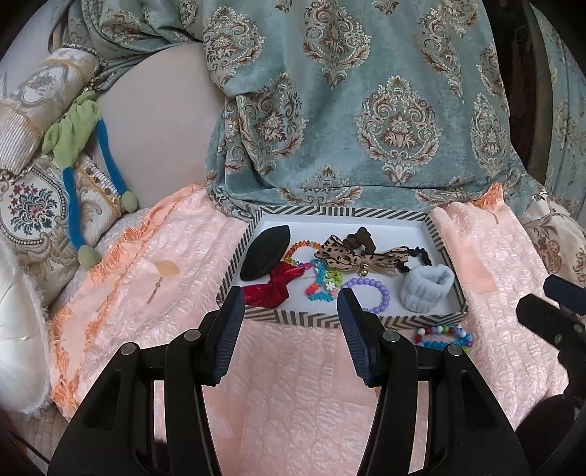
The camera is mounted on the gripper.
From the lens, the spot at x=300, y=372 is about 220 mm away.
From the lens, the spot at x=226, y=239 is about 409 mm away.
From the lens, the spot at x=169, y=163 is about 586 mm away.
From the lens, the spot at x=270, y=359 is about 237 mm away.
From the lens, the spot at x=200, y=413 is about 44 mm away.
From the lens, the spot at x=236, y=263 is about 336 mm away.
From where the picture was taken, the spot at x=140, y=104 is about 487 mm away.
